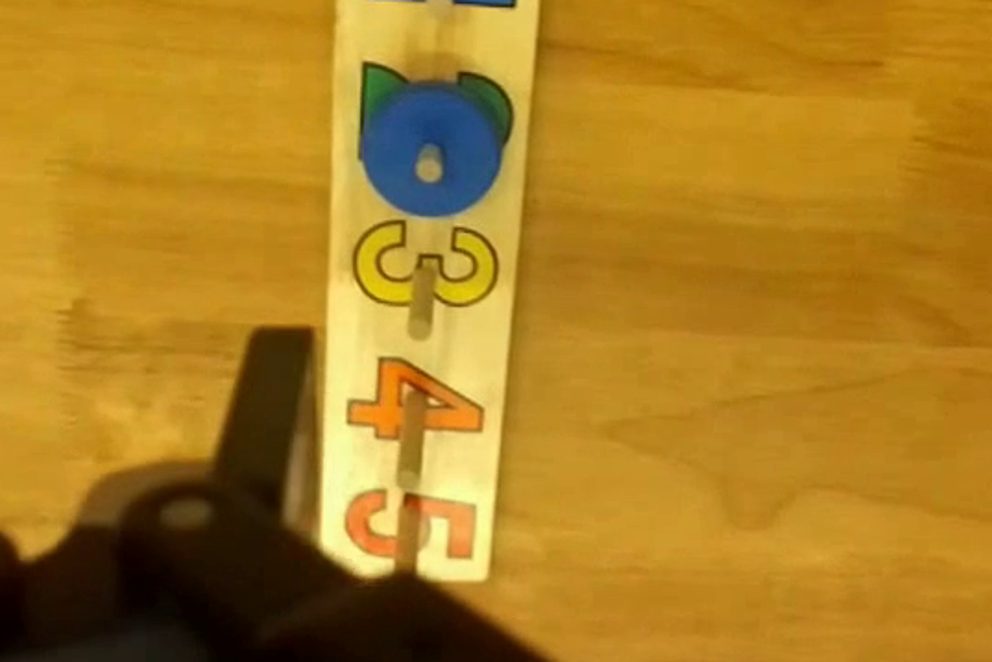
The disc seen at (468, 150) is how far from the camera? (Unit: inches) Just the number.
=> 14.2
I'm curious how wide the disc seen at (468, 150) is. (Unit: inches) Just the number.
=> 1.5
